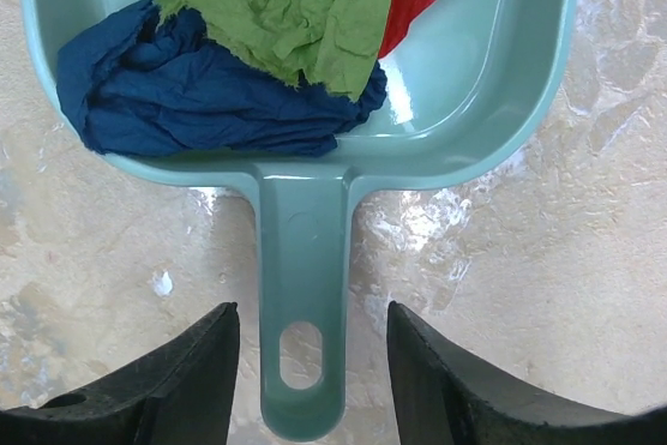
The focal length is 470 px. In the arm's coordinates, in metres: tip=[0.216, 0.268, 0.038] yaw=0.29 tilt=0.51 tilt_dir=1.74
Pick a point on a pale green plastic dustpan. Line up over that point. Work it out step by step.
Pale green plastic dustpan: pixel (476, 70)
Spot straight below the gripper: (312, 313)
Error right in the image ≈ 0.055 m
Error up in the image ≈ 0.072 m
Image right, in the arm's axes = (cos(yaw), sin(yaw)) = (cos(0.29), sin(0.29)) = (0.958, 0.286)
Image up, in the arm's axes = (-sin(yaw), cos(yaw)) = (-0.286, 0.958)
Move = error right × image right + error up × image up = 0.055 × (0.958, 0.286) + 0.072 × (-0.286, 0.958) = (0.032, 0.085) m
New position = tip + move = (0.216, 0.268) + (0.032, 0.085) = (0.248, 0.353) m
Distance to move = √(0.032² + 0.085²) = 0.091 m
Lined up before moving (within 0.02 m)? 0.091 ≥ 0.02, so no
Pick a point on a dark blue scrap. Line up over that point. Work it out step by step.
Dark blue scrap: pixel (145, 88)
Spot straight below the gripper: (312, 313)
Error right in the image ≈ -0.041 m
Error up in the image ≈ 0.068 m
Image right, in the arm's axes = (cos(yaw), sin(yaw)) = (cos(0.29), sin(0.29)) = (0.958, 0.286)
Image up, in the arm's axes = (-sin(yaw), cos(yaw)) = (-0.286, 0.958)
Move = error right × image right + error up × image up = -0.041 × (0.958, 0.286) + 0.068 × (-0.286, 0.958) = (-0.059, 0.053) m
New position = tip + move = (0.216, 0.268) + (-0.059, 0.053) = (0.157, 0.321) m
Distance to move = √((-0.059)² + 0.053²) = 0.079 m
Lined up before moving (within 0.02 m)? 0.079 ≥ 0.02, so no
